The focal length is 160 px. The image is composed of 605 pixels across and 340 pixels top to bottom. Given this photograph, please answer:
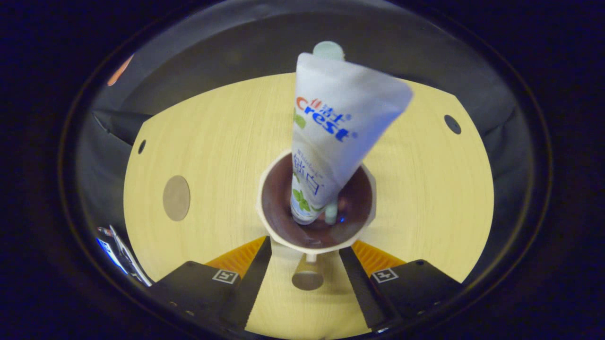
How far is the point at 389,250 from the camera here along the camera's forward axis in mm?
150

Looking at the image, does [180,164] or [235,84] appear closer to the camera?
[180,164]

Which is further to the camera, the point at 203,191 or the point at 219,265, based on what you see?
the point at 203,191

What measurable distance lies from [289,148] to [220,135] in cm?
12.6

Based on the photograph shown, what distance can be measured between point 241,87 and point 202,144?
161 mm

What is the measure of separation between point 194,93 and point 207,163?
27.4 cm

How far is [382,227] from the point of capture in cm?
16.1

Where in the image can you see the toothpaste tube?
(331, 137)

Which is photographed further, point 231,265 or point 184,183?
point 184,183

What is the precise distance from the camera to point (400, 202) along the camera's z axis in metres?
0.166

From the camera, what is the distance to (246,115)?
0.736 feet

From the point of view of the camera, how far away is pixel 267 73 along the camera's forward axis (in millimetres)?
254

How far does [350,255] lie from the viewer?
0.102 metres

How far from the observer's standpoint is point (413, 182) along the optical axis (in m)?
0.170

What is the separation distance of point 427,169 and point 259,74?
0.382m

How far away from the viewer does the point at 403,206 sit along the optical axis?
164mm

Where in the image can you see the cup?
(354,205)

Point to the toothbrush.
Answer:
(332, 213)

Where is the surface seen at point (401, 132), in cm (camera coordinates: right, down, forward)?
(15.0, -7.2, 19.0)

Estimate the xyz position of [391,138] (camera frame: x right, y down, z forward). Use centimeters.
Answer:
(12.8, -5.9, 18.9)

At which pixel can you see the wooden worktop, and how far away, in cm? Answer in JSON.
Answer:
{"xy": [227, 142], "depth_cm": 21.4}

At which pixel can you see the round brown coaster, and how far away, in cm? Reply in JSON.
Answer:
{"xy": [176, 198], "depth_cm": 19.8}
